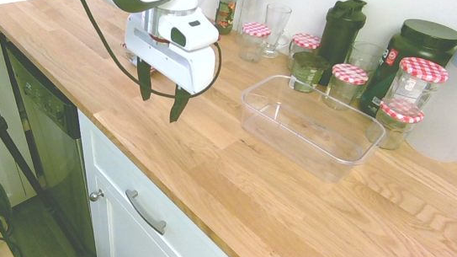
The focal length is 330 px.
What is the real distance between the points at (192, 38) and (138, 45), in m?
0.15
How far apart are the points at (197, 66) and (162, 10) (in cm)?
9.8
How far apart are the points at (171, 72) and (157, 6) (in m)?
0.14
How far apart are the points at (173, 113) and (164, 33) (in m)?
0.16
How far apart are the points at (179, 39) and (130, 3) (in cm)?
10.4
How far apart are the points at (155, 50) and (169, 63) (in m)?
0.04
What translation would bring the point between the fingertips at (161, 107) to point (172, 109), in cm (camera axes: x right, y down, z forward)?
2.6, 0.6, -4.6
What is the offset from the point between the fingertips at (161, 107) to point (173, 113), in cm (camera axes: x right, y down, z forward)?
2.7, 1.2, -4.4
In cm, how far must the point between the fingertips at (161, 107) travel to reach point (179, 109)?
6.0
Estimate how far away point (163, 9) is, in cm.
49.4
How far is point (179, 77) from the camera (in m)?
0.56
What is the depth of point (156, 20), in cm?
50.8
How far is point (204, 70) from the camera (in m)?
0.52
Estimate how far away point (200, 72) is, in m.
0.52
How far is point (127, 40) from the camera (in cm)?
62.6
